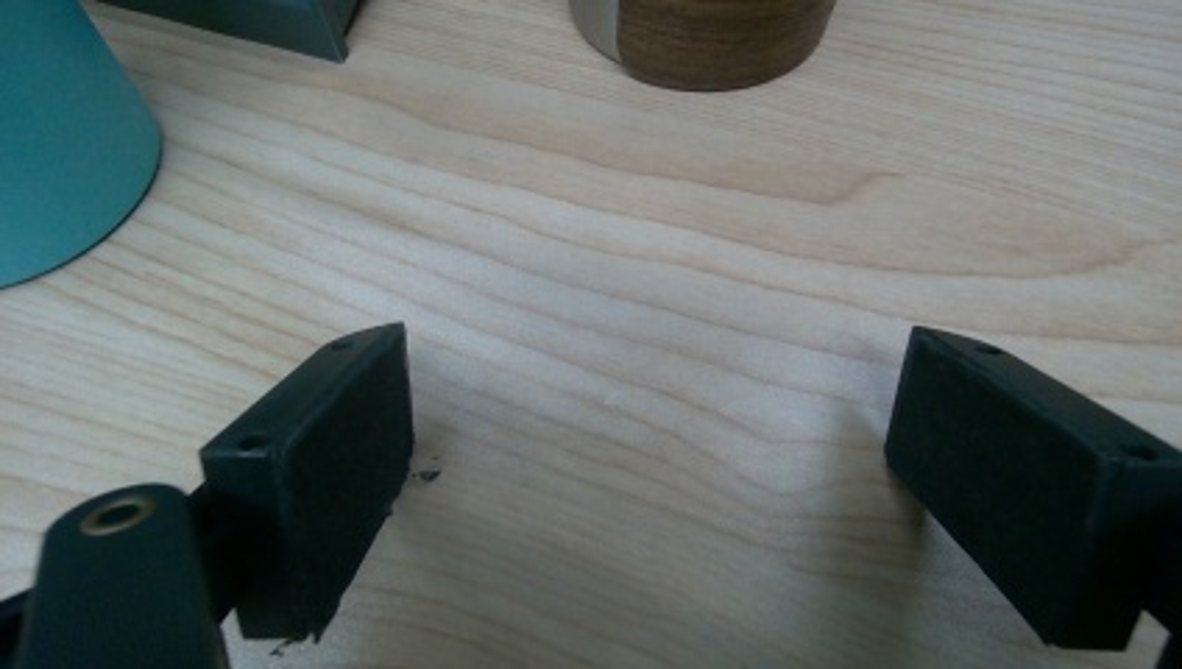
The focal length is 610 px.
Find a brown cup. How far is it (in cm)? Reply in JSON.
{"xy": [717, 37], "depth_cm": 12.7}
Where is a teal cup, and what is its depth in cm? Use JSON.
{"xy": [57, 143], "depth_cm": 10.8}
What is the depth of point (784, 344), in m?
0.112
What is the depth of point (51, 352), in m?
0.112
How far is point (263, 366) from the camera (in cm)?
11.1
